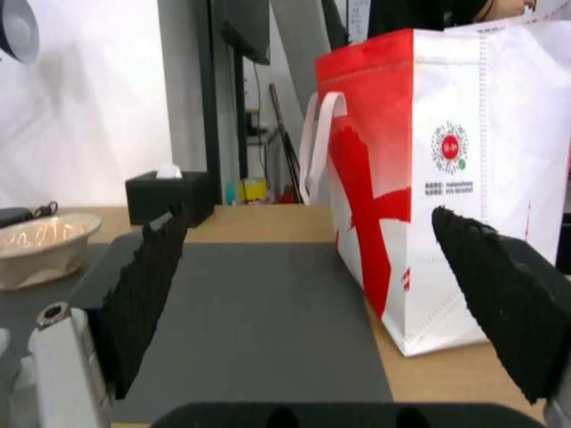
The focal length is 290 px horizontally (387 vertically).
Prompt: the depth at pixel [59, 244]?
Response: 0.496 m

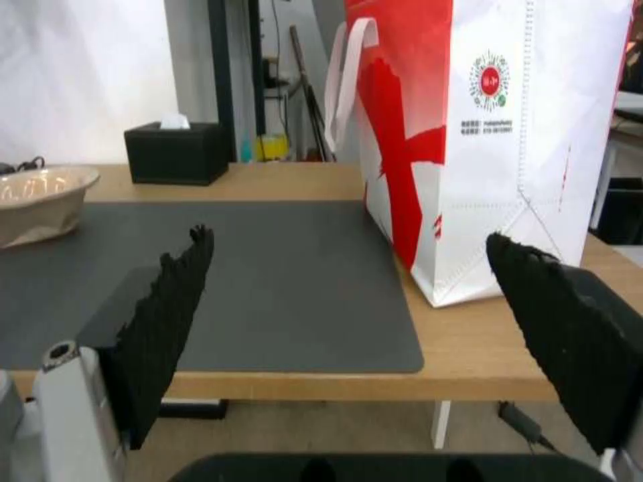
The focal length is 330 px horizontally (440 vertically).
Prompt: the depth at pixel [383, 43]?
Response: 0.372 m

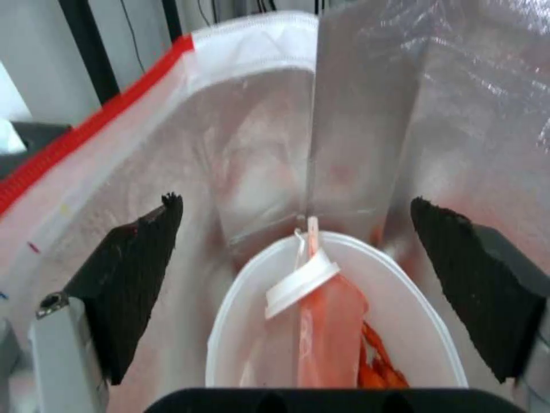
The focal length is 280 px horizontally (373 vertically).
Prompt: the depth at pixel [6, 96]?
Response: 0.578 m

